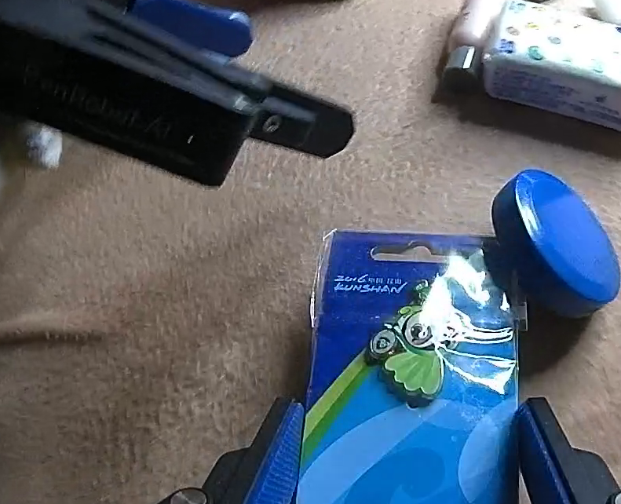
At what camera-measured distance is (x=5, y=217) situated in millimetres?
222

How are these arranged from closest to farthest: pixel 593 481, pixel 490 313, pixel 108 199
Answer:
1. pixel 593 481
2. pixel 490 313
3. pixel 108 199

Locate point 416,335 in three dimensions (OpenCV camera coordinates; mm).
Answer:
(27, 22, 122)

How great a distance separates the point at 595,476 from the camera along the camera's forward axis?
2.89 inches

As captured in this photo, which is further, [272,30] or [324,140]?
[272,30]

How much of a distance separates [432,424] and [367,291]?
0.133ft

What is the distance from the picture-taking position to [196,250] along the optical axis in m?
0.18

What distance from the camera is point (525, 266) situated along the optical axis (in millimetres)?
123

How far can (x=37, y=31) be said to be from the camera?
76 millimetres

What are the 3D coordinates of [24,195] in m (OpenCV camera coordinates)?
(-0.154, -0.032, 0.226)

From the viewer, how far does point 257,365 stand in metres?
0.15

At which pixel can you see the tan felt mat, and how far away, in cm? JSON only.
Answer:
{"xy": [155, 304], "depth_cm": 17.5}

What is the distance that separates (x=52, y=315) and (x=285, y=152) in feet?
0.39

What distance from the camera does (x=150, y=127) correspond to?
0.300ft

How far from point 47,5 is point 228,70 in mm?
50

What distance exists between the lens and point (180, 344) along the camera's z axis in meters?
0.16

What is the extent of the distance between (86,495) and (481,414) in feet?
0.45

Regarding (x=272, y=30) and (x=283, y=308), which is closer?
(x=283, y=308)
